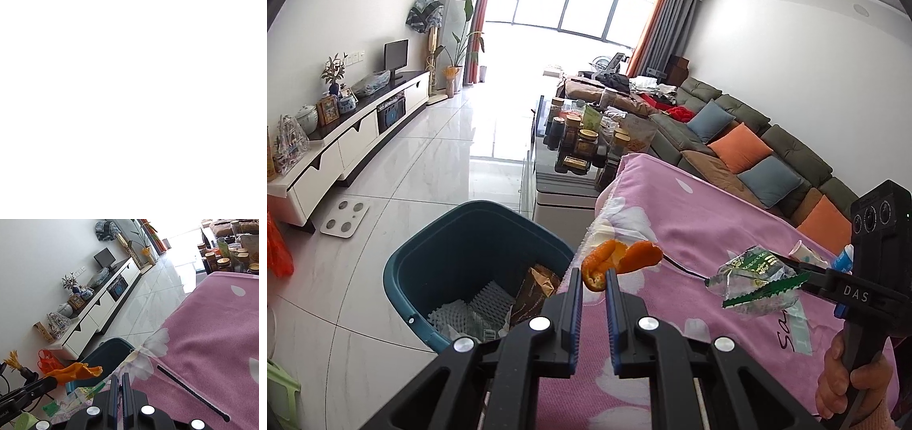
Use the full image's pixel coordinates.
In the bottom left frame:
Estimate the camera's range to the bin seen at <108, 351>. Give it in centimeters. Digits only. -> 44.7
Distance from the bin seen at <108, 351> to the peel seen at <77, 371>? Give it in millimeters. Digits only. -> 239
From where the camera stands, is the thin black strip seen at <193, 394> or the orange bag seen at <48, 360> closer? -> thin black strip
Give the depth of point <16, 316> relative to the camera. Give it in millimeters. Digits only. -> 1411
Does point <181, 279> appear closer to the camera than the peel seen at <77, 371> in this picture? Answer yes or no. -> No.
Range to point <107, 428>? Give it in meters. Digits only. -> 0.066
